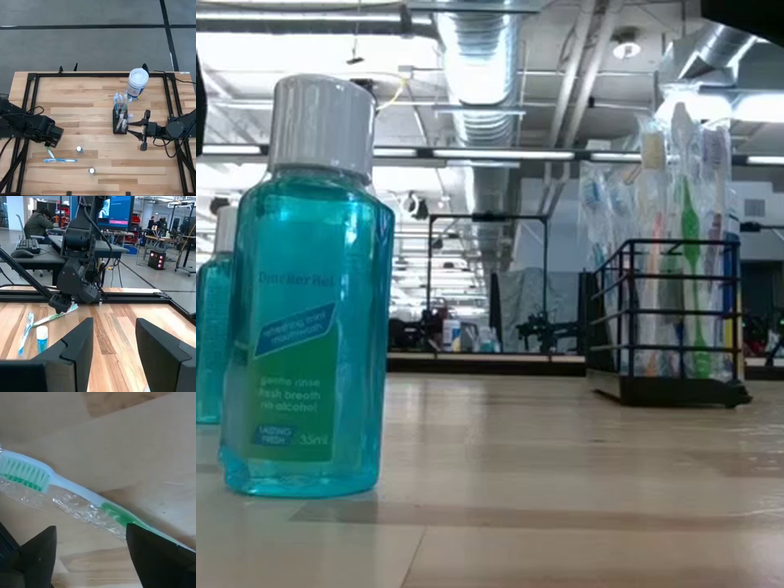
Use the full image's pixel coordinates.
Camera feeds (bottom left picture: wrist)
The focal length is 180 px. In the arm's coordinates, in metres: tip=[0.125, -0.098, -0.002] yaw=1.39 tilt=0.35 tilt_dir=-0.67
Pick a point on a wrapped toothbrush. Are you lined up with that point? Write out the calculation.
Wrapped toothbrush: pixel (65, 495)
Where the gripper would land: (95, 507)
Offset right in the picture ≈ -0.021 m
Offset up in the picture ≈ 0.007 m
Picture right, in the arm's axes = (cos(yaw), sin(yaw)) = (cos(1.39), sin(1.39)) = (0.180, 0.984)
Picture up, in the arm's axes = (-sin(yaw), cos(yaw)) = (-0.984, 0.180)
Move = offset right × picture right + offset up × picture up = -0.021 × (0.180, 0.984) + 0.007 × (-0.984, 0.180) = (-0.011, -0.019) m
Target = tip + move = (0.125, -0.098) + (-0.011, -0.019) = (0.114, -0.117) m
Length of the move = √((-0.011)² + (-0.019)²) = 0.022 m
Lined up (within 0.02 m)? 0.022 ≥ 0.02, so no
